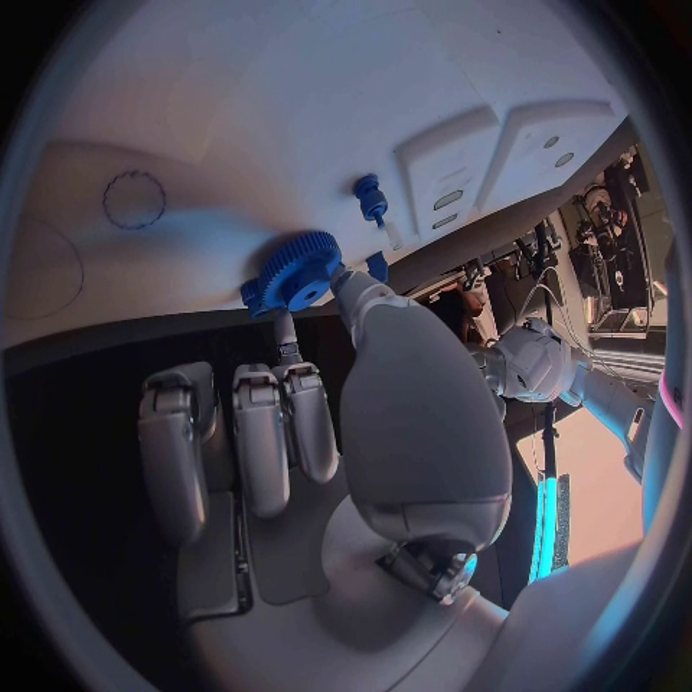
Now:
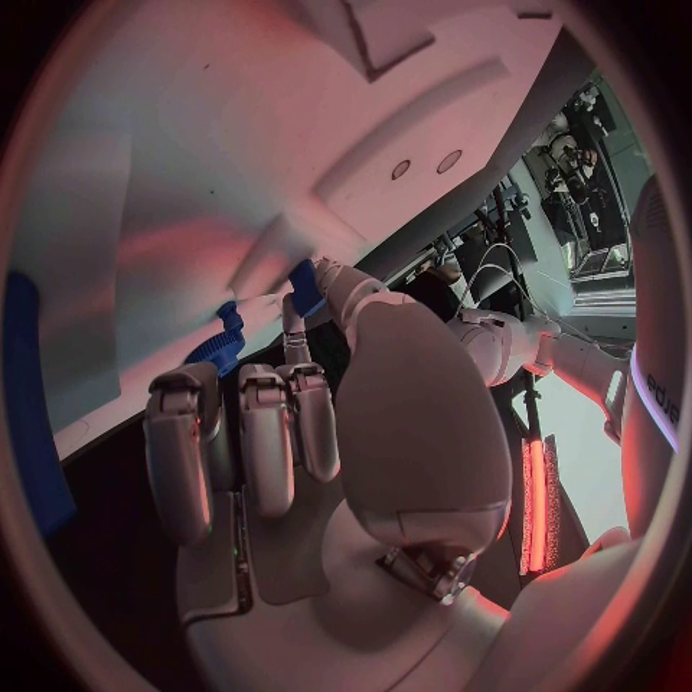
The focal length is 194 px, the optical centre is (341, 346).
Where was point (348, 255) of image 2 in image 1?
[462, 212]
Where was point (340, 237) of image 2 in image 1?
[479, 182]
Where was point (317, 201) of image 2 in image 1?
[504, 124]
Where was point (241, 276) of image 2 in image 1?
[425, 140]
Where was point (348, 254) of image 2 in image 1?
[464, 210]
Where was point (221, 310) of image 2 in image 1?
[364, 180]
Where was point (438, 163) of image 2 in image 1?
[559, 157]
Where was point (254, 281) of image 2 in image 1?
[432, 158]
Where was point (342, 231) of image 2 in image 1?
[483, 176]
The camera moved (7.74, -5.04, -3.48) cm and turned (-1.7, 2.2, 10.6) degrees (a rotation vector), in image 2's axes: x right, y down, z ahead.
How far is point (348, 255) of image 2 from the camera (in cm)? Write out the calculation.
Same point in image 1: (462, 212)
Lens distortion: too large to triangulate
Estimated depth ≈ 17.4 cm
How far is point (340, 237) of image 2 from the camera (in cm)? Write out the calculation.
Same point in image 1: (479, 182)
Lens distortion: too large to triangulate
Estimated depth ≈ 13.6 cm
